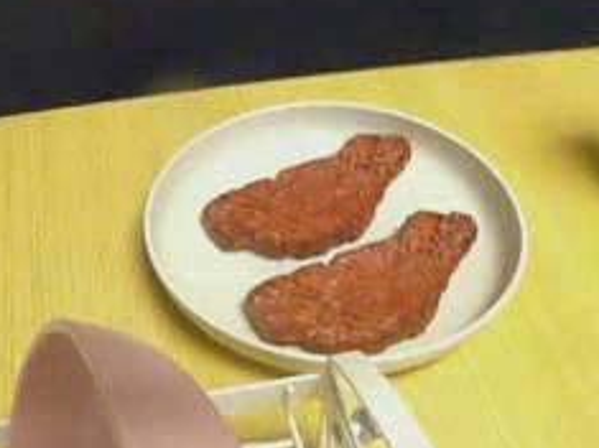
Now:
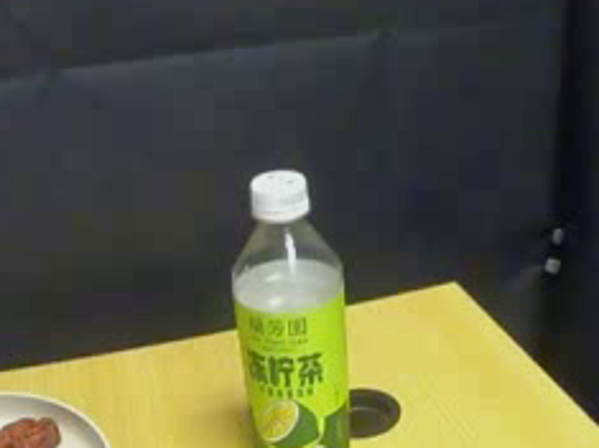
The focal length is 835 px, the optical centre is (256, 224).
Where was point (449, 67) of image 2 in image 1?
out of view
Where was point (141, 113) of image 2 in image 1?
out of view
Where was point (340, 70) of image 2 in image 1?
out of view
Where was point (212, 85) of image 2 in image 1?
out of view
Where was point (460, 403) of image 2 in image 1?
out of view
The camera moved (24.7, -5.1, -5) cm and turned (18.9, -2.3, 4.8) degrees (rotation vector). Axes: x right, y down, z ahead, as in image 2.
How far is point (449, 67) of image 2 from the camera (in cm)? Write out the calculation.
In image 1: out of view, so can't triangulate
Depth by eye ≈ 78.7 cm
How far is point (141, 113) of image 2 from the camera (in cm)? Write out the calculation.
In image 1: out of view, so can't triangulate
Depth by eye ≈ 69.2 cm
